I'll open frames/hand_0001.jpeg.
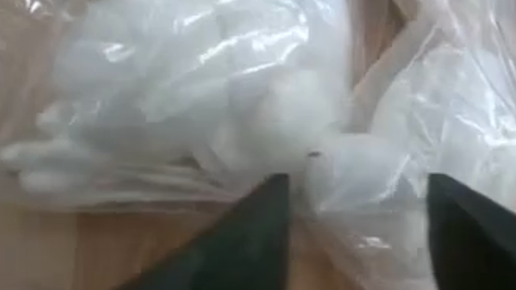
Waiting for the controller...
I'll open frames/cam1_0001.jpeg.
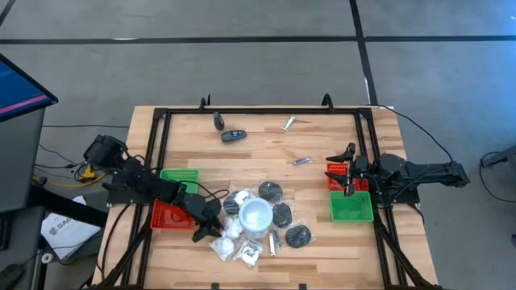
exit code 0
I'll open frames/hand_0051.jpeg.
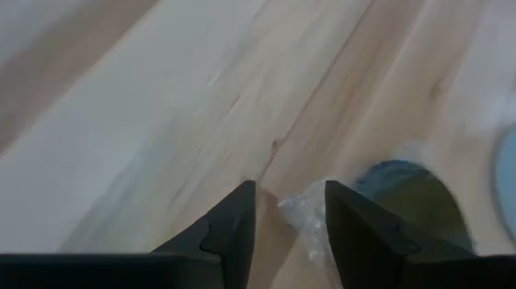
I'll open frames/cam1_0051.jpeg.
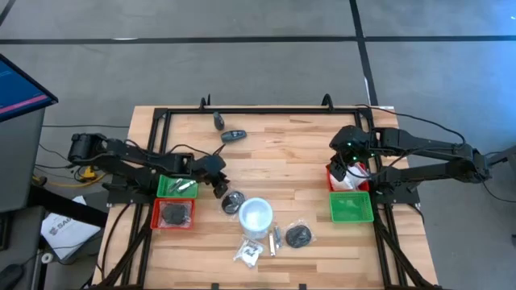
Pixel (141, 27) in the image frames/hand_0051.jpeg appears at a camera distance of 15.6 centimeters.
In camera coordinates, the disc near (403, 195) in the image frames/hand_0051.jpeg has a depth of 16.3 centimeters.
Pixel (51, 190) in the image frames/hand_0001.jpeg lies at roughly 9.3 centimeters from the camera.
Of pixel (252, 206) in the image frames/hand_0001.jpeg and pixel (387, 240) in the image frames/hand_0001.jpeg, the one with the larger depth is pixel (387, 240) in the image frames/hand_0001.jpeg.
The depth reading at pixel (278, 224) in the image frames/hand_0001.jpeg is 8.6 centimeters.
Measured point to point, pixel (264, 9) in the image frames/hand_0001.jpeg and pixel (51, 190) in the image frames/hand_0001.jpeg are 5.1 centimeters apart.
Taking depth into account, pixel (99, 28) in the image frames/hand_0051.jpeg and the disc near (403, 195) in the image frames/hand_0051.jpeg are 18.3 centimeters apart.
